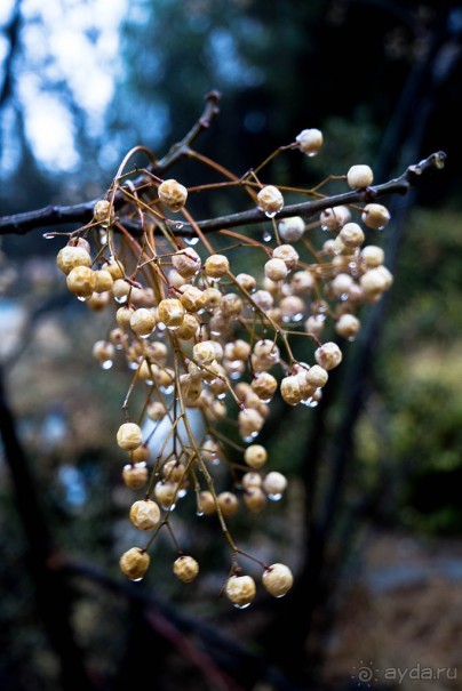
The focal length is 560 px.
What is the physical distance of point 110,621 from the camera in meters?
1.36

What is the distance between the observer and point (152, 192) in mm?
351

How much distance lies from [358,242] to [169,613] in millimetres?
628

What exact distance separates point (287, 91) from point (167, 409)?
12.6 ft

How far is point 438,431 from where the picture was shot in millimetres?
2535

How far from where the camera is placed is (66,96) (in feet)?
5.06

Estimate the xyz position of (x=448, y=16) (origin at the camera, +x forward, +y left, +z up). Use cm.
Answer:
(107, -41, 63)

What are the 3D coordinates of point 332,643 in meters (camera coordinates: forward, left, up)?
(1.66, -0.30, -0.88)

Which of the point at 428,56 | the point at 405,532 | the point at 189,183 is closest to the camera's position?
the point at 428,56

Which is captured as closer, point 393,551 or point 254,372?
point 254,372

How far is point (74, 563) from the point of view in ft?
2.65

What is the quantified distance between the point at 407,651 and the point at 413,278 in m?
1.29

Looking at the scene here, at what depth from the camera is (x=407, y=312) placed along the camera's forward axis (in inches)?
85.0

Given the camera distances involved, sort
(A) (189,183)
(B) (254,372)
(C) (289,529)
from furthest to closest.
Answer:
(A) (189,183) > (C) (289,529) > (B) (254,372)

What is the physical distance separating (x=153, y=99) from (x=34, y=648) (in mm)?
3131

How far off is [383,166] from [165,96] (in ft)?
9.23

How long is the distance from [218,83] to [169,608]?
3.68m

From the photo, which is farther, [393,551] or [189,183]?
[189,183]

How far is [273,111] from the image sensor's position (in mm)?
4031

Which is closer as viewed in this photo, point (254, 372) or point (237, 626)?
point (254, 372)

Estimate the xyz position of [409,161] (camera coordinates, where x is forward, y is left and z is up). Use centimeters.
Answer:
(119, -38, 39)

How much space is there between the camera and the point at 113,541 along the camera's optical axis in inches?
60.2

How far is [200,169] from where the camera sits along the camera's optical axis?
3467 millimetres
